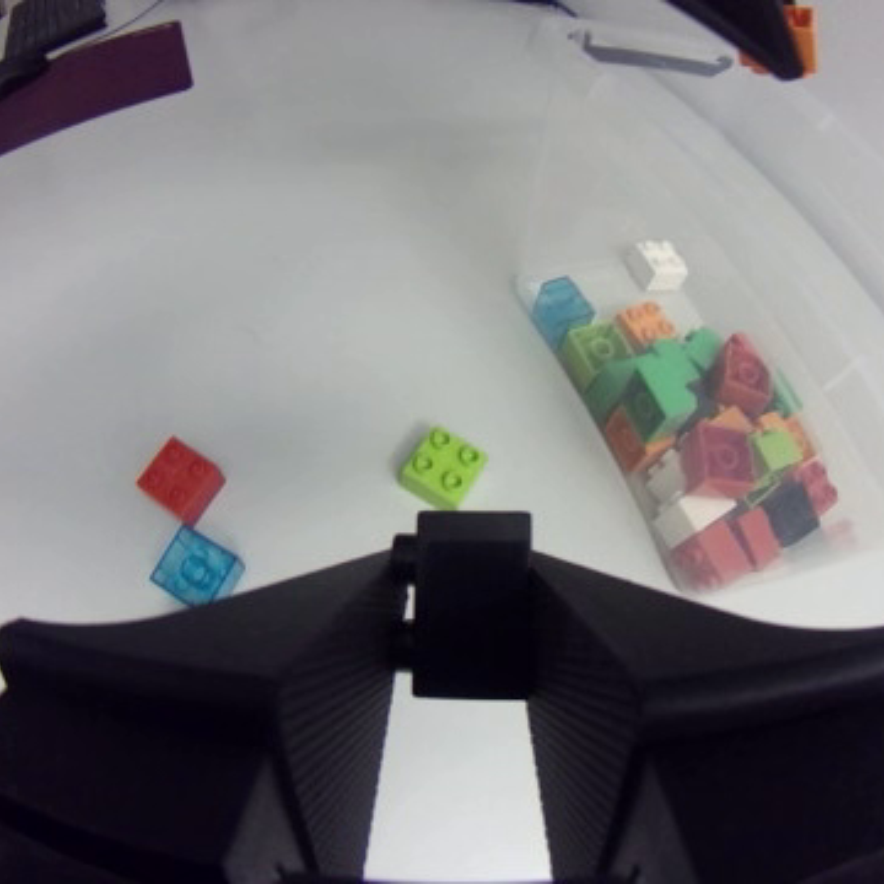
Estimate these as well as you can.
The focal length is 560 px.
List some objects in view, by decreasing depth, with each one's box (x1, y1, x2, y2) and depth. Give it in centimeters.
- blue translucent toy brick: [533, 277, 594, 349]; 31.0 cm
- lime green toy brick: [560, 322, 631, 390]; 30.0 cm
- orange toy brick: [604, 408, 673, 474]; 29.2 cm
- lime green toy brick: [398, 427, 486, 511]; 26.7 cm
- white toy brick: [653, 496, 734, 550]; 25.3 cm
- orange toy brick: [614, 302, 675, 354]; 24.3 cm
- red toy brick: [138, 437, 226, 525]; 24.0 cm
- red toy brick: [673, 521, 751, 587]; 23.8 cm
- red toy brick: [680, 422, 756, 498]; 22.1 cm
- blue translucent toy brick: [150, 525, 243, 607]; 22.0 cm
- white toy brick: [624, 241, 688, 292]; 21.8 cm
- lime green toy brick: [683, 329, 722, 373]; 20.7 cm
- red toy brick: [734, 508, 781, 570]; 20.6 cm
- red toy brick: [710, 334, 774, 417]; 19.1 cm
- lime green toy brick: [771, 371, 803, 417]; 17.1 cm
- red toy brick: [793, 459, 837, 516]; 16.7 cm

